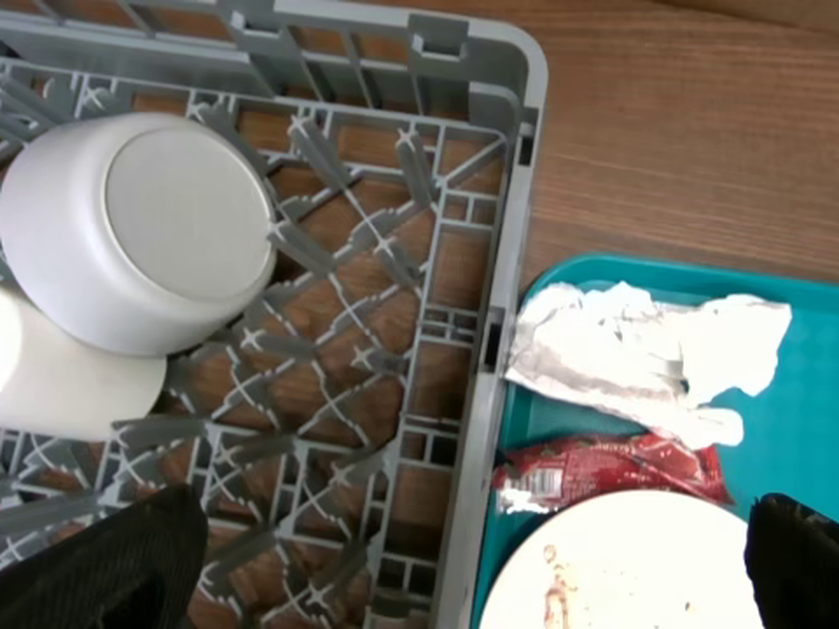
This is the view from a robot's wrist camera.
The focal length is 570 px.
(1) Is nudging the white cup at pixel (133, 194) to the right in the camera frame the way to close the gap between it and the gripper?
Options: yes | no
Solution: yes
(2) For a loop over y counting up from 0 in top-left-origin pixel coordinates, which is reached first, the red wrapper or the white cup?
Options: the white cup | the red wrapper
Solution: the white cup
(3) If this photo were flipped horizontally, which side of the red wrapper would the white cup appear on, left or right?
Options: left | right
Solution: right
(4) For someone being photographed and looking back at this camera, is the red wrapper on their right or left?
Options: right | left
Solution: left
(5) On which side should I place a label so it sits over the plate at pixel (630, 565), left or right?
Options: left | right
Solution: right
